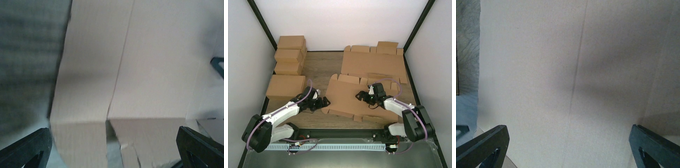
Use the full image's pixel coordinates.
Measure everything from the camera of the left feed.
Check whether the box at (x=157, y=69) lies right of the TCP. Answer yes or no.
yes
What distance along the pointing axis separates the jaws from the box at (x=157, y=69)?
The box at (x=157, y=69): 10.6 cm.
